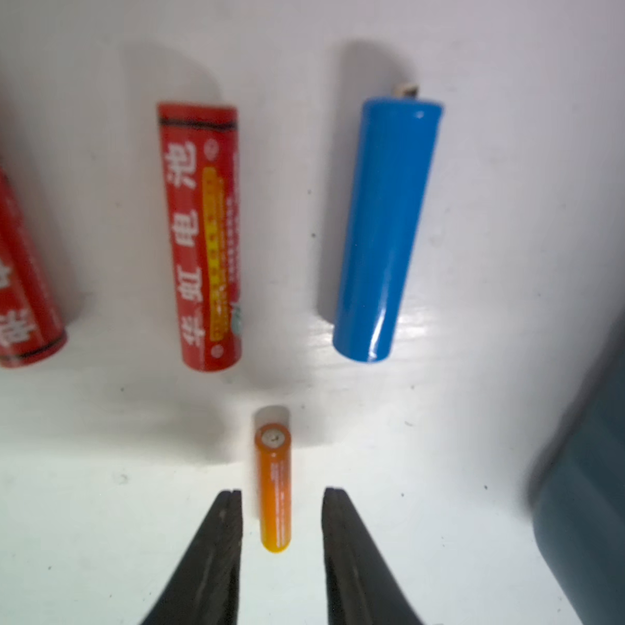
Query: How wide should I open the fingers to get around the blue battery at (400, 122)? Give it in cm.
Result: 1.3
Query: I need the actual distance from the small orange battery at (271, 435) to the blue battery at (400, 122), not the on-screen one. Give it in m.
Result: 0.075
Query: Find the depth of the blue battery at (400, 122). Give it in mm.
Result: 57
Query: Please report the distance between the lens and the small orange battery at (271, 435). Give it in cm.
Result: 9.6
